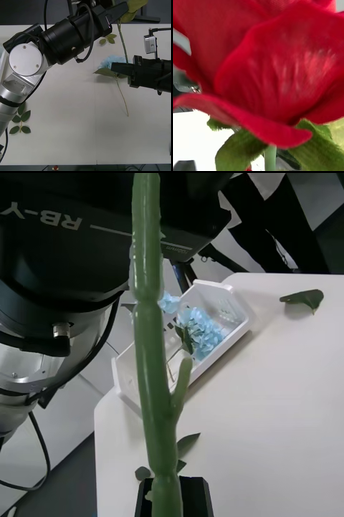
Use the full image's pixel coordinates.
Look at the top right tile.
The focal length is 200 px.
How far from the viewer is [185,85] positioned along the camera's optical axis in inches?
87.24

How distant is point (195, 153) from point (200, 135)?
3.90 inches

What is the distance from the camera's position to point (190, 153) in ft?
2.200

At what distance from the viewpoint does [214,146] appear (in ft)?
2.655

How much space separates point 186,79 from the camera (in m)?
2.314

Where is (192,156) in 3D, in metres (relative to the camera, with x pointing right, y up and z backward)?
(-0.215, -0.233, -0.670)

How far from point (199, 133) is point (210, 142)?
5.5cm

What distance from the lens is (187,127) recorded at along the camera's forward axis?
750 millimetres

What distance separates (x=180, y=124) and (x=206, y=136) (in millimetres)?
126

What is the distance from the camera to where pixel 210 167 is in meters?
0.683

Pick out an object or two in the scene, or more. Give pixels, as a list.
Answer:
- red flower [272,23]

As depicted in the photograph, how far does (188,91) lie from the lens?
7.080 feet

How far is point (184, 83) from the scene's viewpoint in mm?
2223

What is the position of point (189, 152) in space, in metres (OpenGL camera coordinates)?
(-0.227, -0.221, -0.672)
